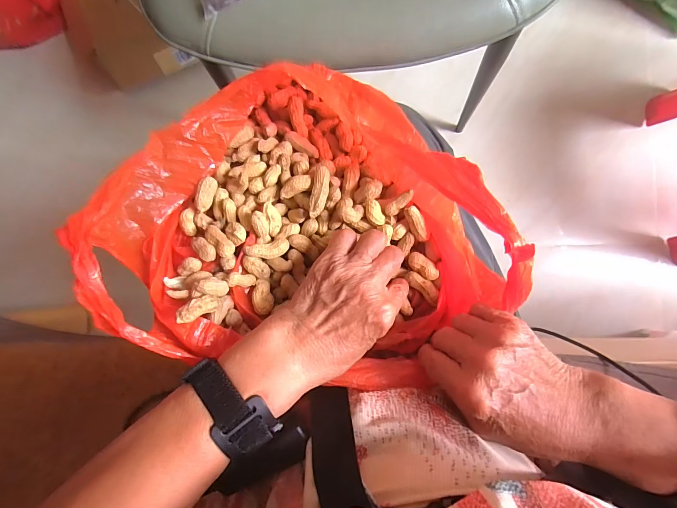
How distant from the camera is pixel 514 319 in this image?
0.253 meters

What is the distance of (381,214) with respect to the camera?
11.91 inches

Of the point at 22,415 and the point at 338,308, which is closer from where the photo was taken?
the point at 338,308

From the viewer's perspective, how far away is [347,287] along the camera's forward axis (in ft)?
0.833

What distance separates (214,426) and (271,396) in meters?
0.038

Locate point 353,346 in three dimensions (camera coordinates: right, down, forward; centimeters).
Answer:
(1.1, 6.7, 25.2)

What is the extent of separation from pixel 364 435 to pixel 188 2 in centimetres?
44.3

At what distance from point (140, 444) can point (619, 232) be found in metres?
0.906

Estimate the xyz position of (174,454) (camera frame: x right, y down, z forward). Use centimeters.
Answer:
(-9.5, 11.6, 20.3)

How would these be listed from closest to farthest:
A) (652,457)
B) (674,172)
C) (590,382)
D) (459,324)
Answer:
(652,457) < (590,382) < (459,324) < (674,172)

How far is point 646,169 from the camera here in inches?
28.54

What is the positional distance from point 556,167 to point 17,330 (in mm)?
1020

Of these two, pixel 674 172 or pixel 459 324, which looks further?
pixel 674 172

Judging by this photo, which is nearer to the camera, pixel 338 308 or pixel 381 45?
pixel 338 308

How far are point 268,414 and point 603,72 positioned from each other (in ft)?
3.138

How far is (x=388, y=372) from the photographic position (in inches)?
11.22

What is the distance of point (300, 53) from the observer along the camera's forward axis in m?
0.394

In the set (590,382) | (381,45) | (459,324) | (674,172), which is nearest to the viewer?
(590,382)

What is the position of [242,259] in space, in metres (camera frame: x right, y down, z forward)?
(-0.082, 0.004, 0.298)

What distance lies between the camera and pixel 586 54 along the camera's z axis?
749 millimetres

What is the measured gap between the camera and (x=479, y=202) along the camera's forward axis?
214 millimetres

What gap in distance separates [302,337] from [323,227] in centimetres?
11.0

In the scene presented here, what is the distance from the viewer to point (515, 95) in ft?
2.504
